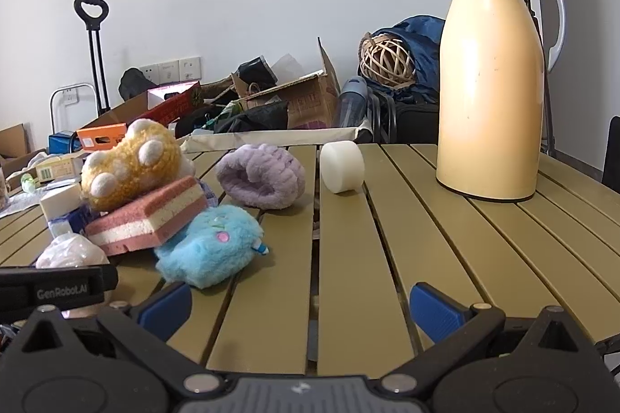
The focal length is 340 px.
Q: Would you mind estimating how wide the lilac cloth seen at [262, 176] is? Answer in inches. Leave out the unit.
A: 2.7
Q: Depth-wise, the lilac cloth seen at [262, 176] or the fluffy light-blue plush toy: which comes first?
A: fluffy light-blue plush toy
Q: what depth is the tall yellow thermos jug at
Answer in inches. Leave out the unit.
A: 11.8
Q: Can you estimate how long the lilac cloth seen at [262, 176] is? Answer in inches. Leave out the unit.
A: 3.9
